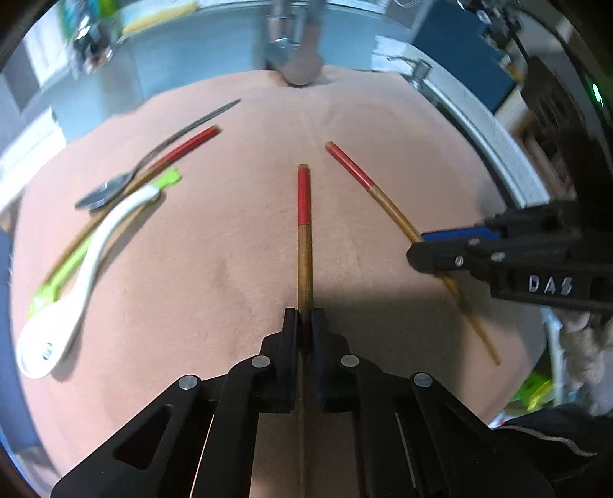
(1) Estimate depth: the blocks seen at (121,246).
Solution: I don't see any blocks in this image.
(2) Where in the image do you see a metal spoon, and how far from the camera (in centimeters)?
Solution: (115,192), 13.0 cm
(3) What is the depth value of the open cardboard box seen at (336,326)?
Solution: I can't tell, because I don't see any open cardboard box.
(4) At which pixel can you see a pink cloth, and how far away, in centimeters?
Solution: (230,249), 13.4 cm
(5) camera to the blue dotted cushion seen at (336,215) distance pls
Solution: I can't tell, because I don't see any blue dotted cushion.
